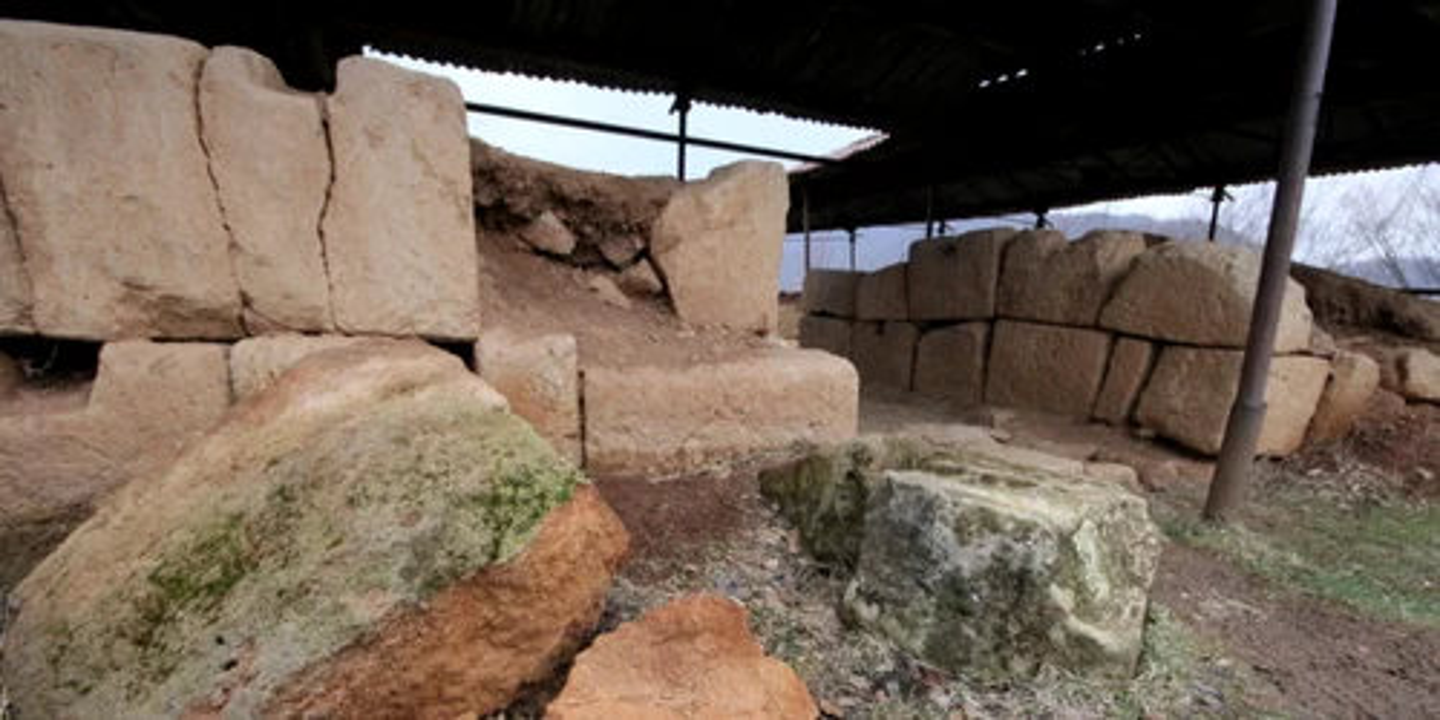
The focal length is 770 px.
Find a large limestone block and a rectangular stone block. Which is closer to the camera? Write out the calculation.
Large limestone block: at (1006, 571), depth: about 209.7 cm
Rectangular stone block: at (401, 205), depth: about 256.7 cm
Depths: 209.7 < 256.7
Closer to the camera: large limestone block
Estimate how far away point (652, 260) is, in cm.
354.7
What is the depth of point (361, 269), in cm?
254.8
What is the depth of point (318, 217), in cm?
248.0
